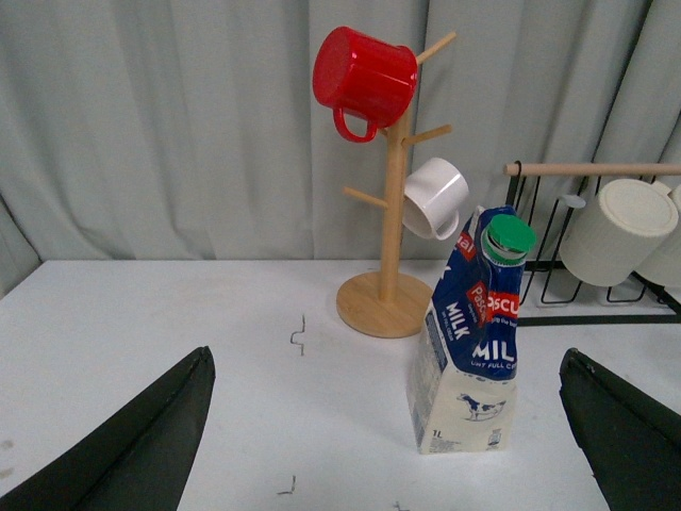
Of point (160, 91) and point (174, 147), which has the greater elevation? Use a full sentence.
The one that's higher is point (160, 91).
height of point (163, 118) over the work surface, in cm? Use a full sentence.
Relative to the work surface, the height of point (163, 118) is 21.8 cm.
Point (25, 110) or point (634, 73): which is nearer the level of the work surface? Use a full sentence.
Of point (25, 110) and point (634, 73), point (25, 110) is lower.
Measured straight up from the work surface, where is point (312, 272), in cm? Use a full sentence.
Relative to the work surface, the height of point (312, 272) is 0.0 cm.
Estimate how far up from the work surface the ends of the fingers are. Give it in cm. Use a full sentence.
To bring its tips level with the work surface, the hand must descend 26.4 cm.
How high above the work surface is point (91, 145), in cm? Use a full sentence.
Point (91, 145) is 18.8 cm above the work surface.
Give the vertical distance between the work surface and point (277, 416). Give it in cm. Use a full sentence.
Measured up from the work surface, point (277, 416) is at 0.0 cm.
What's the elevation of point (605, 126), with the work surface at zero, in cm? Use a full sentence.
Measured up from the work surface, point (605, 126) is at 20.5 cm.
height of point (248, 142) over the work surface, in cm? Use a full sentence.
Point (248, 142) is 19.0 cm above the work surface.
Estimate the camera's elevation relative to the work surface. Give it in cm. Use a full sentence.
The camera is 33.5 cm above the work surface.
